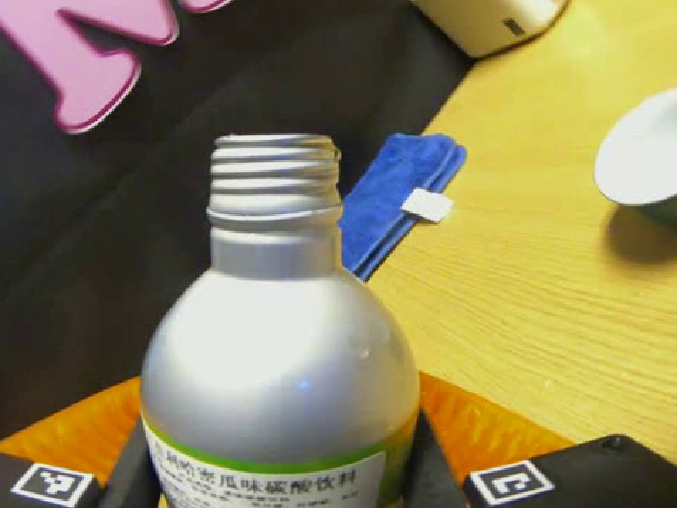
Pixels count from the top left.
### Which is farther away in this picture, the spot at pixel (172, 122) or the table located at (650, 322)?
spot at pixel (172, 122)

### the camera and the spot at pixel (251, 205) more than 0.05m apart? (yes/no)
Yes

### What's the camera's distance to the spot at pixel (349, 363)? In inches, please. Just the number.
3.5

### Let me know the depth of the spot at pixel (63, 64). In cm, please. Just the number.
36.2

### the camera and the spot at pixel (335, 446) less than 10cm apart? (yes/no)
Yes

